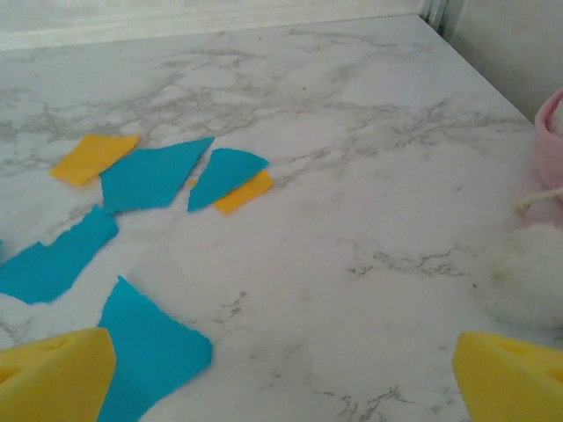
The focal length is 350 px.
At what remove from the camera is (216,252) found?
0.711ft

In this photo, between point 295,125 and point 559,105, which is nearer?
point 559,105

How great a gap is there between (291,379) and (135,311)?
0.093 meters

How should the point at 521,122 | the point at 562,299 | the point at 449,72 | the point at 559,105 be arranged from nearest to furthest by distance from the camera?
1. the point at 562,299
2. the point at 559,105
3. the point at 521,122
4. the point at 449,72

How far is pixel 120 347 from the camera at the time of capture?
0.179m

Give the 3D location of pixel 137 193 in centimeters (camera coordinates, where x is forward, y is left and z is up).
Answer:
(24.7, 10.3, 1.4)

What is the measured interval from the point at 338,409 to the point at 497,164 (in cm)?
21.8

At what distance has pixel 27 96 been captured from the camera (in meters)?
0.327

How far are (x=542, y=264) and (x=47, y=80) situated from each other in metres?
0.433

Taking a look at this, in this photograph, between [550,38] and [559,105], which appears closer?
[559,105]

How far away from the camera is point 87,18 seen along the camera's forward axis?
1.223ft

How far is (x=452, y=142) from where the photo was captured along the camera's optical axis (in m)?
0.282

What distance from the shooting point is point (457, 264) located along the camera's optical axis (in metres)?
0.211

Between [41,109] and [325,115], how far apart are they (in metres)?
0.258

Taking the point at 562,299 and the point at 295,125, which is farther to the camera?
the point at 295,125

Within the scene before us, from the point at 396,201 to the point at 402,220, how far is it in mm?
16

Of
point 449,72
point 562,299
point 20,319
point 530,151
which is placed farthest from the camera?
point 449,72

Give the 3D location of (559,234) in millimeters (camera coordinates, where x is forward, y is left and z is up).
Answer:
(176, -143, -10)

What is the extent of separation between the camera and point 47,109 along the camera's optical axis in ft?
1.030

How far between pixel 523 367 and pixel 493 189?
21.3cm

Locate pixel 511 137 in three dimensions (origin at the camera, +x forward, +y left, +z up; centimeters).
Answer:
(28.6, -19.2, 6.4)

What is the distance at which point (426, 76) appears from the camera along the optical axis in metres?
0.347

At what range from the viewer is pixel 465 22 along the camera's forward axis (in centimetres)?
40.4
